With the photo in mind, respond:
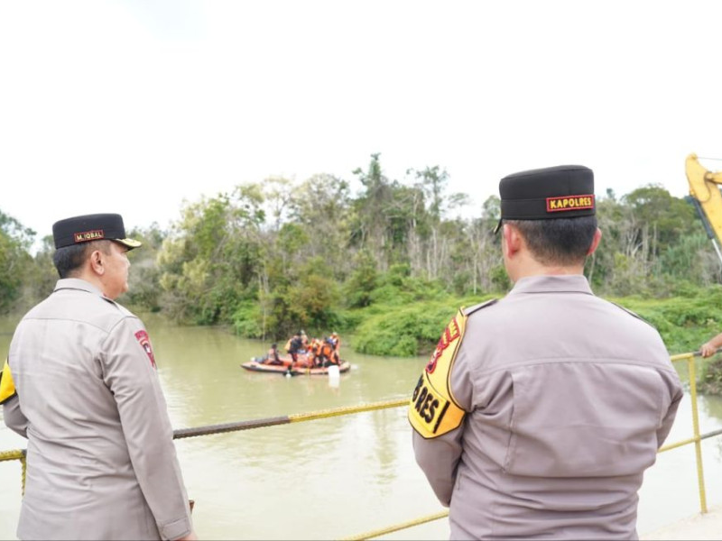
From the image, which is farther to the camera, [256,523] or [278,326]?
[278,326]

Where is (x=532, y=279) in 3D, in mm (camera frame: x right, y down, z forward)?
(356, 20, 1303)

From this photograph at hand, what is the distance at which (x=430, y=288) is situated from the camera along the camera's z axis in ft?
93.7

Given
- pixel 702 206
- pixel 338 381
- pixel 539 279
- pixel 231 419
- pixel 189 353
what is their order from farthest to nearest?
pixel 189 353 > pixel 338 381 > pixel 231 419 > pixel 702 206 > pixel 539 279

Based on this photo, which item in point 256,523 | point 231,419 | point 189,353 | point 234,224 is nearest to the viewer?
point 256,523

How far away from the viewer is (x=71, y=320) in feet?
5.18

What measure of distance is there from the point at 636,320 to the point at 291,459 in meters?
9.86

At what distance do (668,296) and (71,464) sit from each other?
27352 mm

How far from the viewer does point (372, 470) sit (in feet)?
32.5

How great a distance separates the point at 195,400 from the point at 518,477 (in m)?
14.9

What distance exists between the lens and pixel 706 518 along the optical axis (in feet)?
10.7

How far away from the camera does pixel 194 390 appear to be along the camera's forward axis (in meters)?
16.4

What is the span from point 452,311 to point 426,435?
71.0ft

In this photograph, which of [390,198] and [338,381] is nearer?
[338,381]

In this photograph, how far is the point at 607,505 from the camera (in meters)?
1.24

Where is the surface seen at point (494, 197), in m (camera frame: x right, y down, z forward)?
(7.74, -4.23, 36.36)

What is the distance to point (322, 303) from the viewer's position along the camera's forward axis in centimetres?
2480

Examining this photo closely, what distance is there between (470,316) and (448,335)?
70mm

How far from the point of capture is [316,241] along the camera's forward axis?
106ft

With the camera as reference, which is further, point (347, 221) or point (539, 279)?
point (347, 221)

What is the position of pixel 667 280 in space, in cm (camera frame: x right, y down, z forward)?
(1290, 44, 2647)

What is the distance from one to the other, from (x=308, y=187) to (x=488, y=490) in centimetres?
3228

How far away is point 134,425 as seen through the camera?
150 cm
